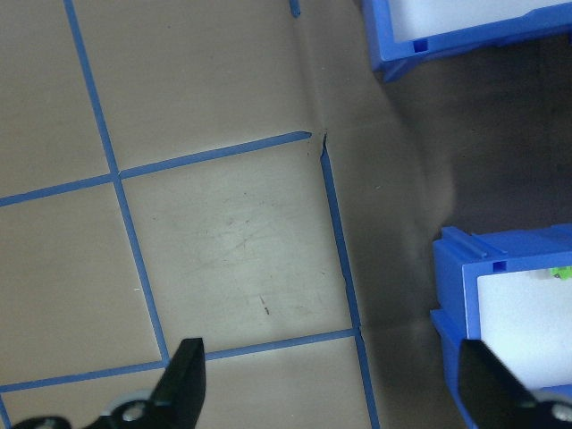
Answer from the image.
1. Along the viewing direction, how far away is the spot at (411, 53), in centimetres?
Approximately 31.2 cm.
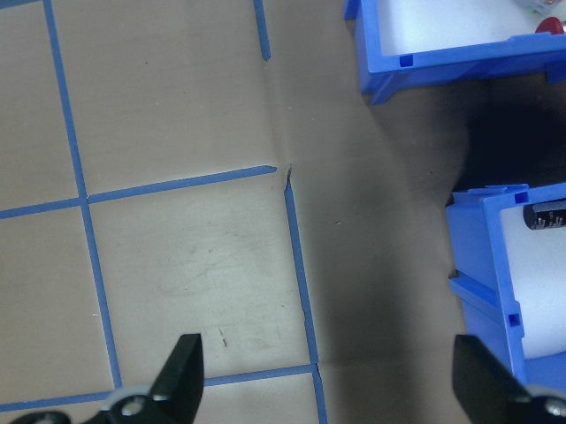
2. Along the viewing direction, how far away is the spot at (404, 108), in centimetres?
Approximately 45.7 cm.
